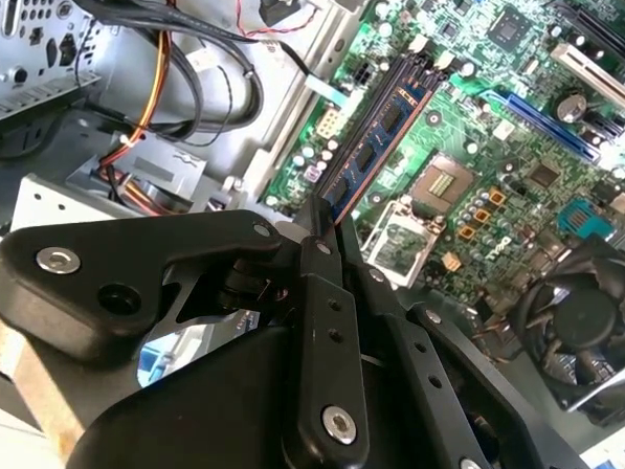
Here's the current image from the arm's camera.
The point at (207, 377) is at a depth of 68mm.
Looking at the point at (266, 289) and the point at (258, 18), what sits nearer the lens is the point at (266, 289).
Going straight from the point at (258, 18) to the point at (416, 405) covers 275mm.
From the lens, the point at (416, 405) is about 74mm away.
The z-distance from the camera to the point at (264, 90) is 307mm.
From the viewpoint of this photo, the point at (506, 102) is 297mm away.
Seen from the camera, the point at (436, 269) lies at a depth of 375mm.
